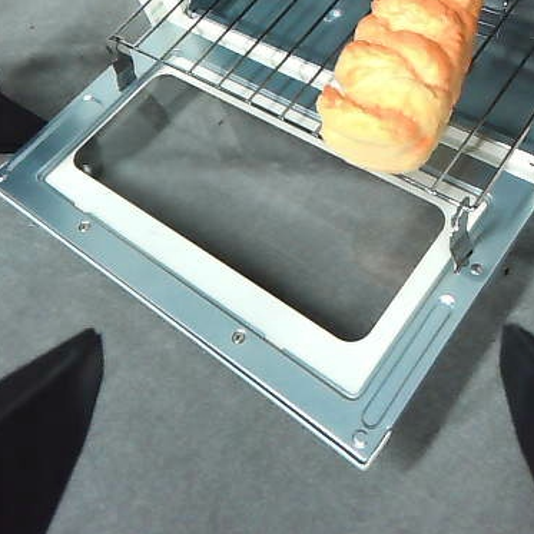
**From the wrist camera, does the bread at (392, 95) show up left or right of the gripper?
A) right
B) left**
A

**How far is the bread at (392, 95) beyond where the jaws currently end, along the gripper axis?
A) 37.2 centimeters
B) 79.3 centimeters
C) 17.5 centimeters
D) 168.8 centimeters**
C

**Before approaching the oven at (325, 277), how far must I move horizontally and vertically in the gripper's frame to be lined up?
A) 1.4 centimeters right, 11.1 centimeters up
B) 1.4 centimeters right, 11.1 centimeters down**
B

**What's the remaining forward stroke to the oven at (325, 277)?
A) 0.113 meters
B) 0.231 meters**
B

